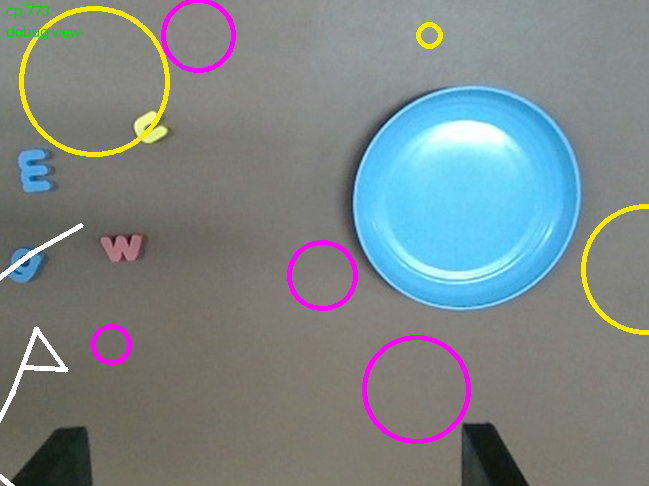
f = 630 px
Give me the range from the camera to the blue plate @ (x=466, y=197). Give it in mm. 560 millimetres
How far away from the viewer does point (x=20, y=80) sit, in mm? 526 millimetres
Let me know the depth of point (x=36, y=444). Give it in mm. 617 millimetres
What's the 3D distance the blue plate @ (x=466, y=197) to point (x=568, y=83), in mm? 132 millimetres
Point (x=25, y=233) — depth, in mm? 561 millimetres
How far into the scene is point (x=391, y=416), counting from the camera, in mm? 620 millimetres
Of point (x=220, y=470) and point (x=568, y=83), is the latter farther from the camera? No
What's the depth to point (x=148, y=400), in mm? 608 millimetres
